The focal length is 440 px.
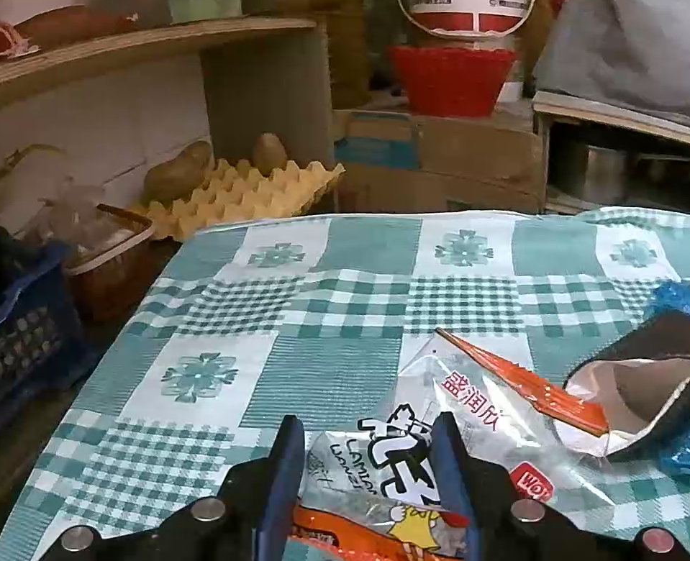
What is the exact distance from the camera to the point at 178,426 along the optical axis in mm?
223

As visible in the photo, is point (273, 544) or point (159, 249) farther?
point (159, 249)

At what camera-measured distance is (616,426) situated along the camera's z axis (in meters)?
0.15

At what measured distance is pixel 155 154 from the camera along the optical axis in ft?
2.31

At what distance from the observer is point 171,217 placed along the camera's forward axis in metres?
0.62

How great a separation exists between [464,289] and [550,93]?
2.368 ft

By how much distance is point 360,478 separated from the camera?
0.11 meters

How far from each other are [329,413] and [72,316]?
0.967 ft

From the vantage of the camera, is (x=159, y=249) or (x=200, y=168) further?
(x=200, y=168)

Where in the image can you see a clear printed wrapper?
(403,480)

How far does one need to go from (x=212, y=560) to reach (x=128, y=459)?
176 mm

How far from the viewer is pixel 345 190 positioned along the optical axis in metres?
0.80

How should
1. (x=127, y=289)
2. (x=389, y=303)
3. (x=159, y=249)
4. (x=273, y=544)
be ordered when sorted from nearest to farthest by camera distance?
1. (x=273, y=544)
2. (x=389, y=303)
3. (x=127, y=289)
4. (x=159, y=249)

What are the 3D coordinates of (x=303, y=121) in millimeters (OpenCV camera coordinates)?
(-73, -278, 738)

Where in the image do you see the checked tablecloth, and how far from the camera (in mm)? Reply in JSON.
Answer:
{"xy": [295, 321], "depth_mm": 298}

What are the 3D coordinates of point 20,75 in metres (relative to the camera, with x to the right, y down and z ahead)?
(-0.260, -0.170, 0.257)

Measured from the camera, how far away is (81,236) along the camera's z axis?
42.2 centimetres

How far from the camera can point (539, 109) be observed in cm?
68.5

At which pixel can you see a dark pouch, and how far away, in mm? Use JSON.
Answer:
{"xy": [647, 386], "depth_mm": 147}

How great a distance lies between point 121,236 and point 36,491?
324mm
